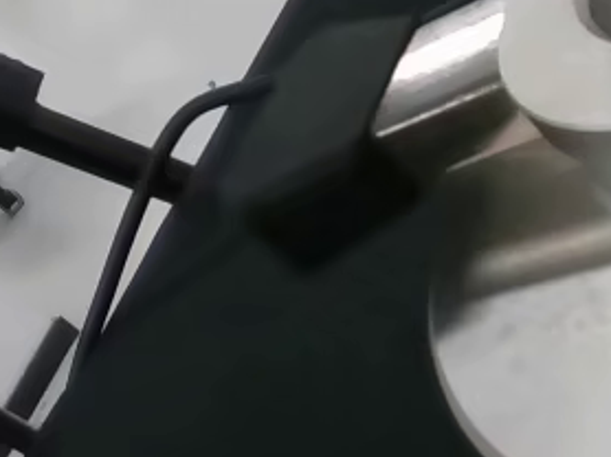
Prompt: Does pixel 179,350 appear deeper in the image than pixel 346,154? Return a boolean.
Response: True

Prompt: What's the z-distance of pixel 179,297 from the camera?
Response: In camera coordinates, pixel 179,297 has a depth of 0.497 m.

Prompt: How far off is pixel 609,317 from whoever took this picture?
Response: Relative to the camera, pixel 609,317 sits at a depth of 0.167 m.

Prompt: Camera-to-pixel 106,14 range?
Response: The camera is separated from pixel 106,14 by 3.687 m.

